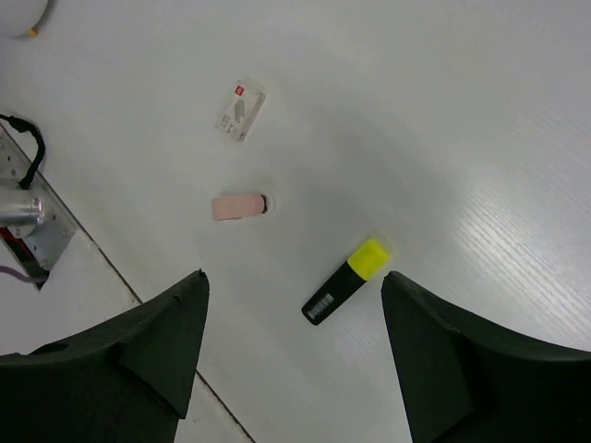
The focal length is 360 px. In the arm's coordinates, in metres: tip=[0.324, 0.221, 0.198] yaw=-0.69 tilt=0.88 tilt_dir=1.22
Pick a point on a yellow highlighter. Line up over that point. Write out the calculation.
Yellow highlighter: at (372, 256)
Going straight down, the gripper lands at: (378, 240)
Gap right in the picture ≈ -0.003 m
Gap up in the picture ≈ -0.014 m
Picture right, in the arm's axes = (cos(yaw), sin(yaw)) = (cos(-0.69), sin(-0.69)) = (0.771, -0.637)
Picture up, in the arm's axes = (-sin(yaw), cos(yaw)) = (0.637, 0.771)
Move = gap right × picture right + gap up × picture up = -0.003 × (0.771, -0.637) + (-0.014) × (0.637, 0.771) = (-0.011, -0.009) m
New position = tip + move = (0.324, 0.221) + (-0.011, -0.009) = (0.313, 0.212) m
Length of the move = √((-0.011)² + (-0.009)²) = 0.014 m
Lined up before moving (within 0.02 m)? 0.014 < 0.02, so yes
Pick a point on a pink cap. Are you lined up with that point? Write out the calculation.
Pink cap: at (243, 205)
Going straight down, the gripper lands at: (378, 240)
Gap right in the picture ≈ -0.124 m
Gap up in the picture ≈ 0.034 m
Picture right, in the arm's axes = (cos(yaw), sin(yaw)) = (cos(-0.69), sin(-0.69)) = (0.771, -0.637)
Picture up, in the arm's axes = (-sin(yaw), cos(yaw)) = (0.637, 0.771)
Move = gap right × picture right + gap up × picture up = -0.124 × (0.771, -0.637) + 0.034 × (0.637, 0.771) = (-0.074, 0.105) m
New position = tip + move = (0.324, 0.221) + (-0.074, 0.105) = (0.250, 0.326) m
Length of the move = √((-0.074)² + 0.105²) = 0.128 m
Lined up (within 0.02 m)? 0.128 ≥ 0.02, so no
